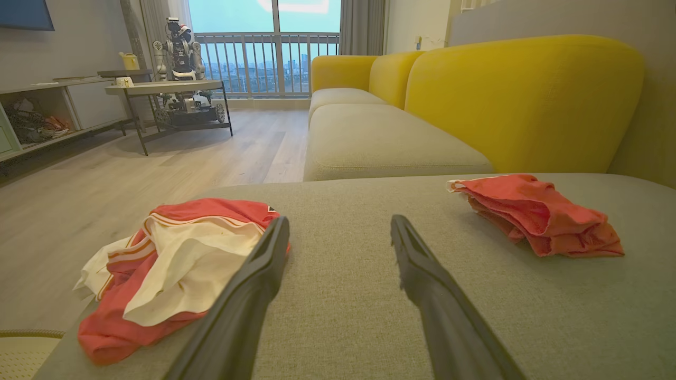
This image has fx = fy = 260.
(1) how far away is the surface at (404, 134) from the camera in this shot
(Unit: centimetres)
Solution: 93.3 centimeters.
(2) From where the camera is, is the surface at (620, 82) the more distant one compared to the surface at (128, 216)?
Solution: No.
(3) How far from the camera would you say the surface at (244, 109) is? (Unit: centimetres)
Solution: 372.7 centimeters.
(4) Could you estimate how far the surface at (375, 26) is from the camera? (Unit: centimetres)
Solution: 336.0 centimeters.
